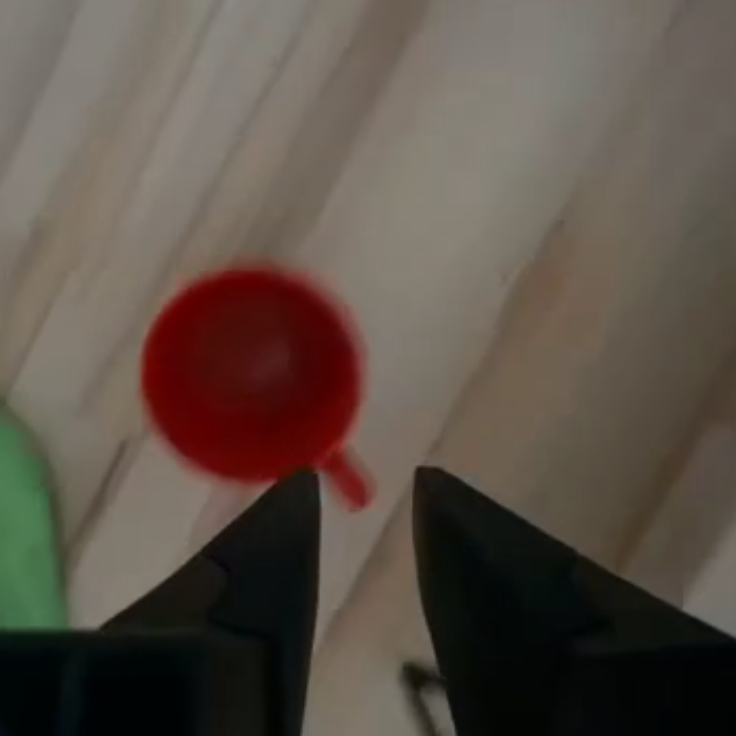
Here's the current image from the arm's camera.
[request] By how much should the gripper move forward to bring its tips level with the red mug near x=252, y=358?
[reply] 0.236 m.
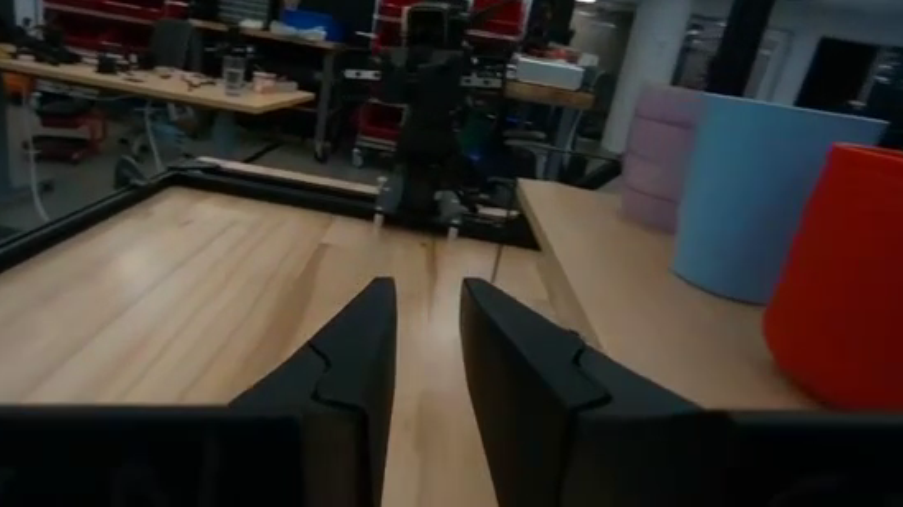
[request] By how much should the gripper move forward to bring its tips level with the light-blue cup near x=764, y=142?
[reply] 0.155 m.
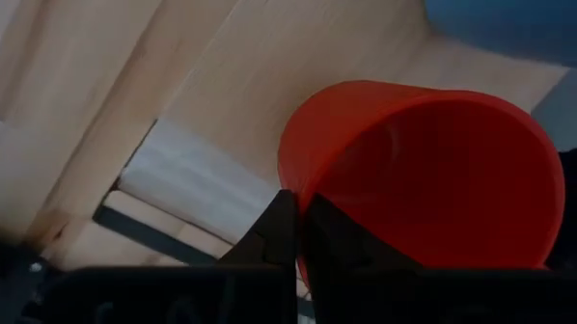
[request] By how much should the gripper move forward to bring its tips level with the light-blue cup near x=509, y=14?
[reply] 0.035 m.
